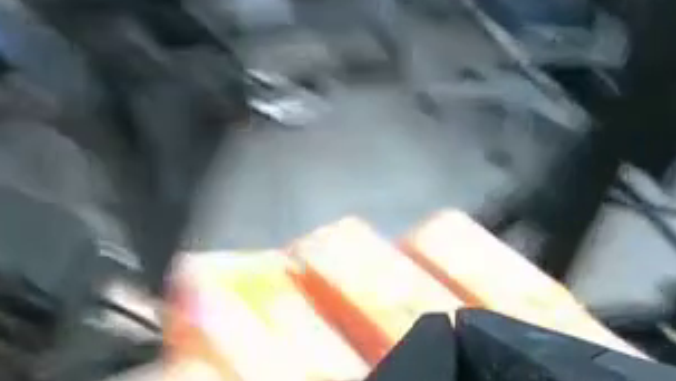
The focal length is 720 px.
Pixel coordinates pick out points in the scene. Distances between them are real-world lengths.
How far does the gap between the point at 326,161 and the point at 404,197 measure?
0.971 ft

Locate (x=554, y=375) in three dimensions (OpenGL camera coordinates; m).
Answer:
(0.021, -0.018, -0.069)

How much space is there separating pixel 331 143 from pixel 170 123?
7.467ft

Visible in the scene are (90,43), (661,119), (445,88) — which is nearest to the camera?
(90,43)

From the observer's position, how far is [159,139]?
0.289m

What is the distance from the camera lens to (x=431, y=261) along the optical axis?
30.0cm

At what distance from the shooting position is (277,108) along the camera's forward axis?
2.677 metres

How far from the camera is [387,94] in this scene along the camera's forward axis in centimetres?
299.8

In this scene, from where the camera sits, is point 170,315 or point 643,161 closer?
point 170,315

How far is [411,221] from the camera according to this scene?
7.388 ft

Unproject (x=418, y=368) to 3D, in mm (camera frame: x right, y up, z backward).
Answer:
(9, -21, -82)

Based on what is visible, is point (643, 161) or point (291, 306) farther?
point (643, 161)

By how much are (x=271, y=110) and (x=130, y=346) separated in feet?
7.262

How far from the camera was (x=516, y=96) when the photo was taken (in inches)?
123.63

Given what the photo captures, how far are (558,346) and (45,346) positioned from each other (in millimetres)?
404

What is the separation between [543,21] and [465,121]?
531 millimetres

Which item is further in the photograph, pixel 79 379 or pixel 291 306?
pixel 79 379

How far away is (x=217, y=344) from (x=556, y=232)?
0.301 meters

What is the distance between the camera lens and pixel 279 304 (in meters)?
0.278

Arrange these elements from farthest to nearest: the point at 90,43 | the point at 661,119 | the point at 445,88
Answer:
the point at 445,88, the point at 661,119, the point at 90,43

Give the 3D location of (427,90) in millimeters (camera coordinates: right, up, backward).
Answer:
(385, 425, -3081)

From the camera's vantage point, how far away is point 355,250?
0.297 meters

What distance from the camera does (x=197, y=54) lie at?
28.4 centimetres
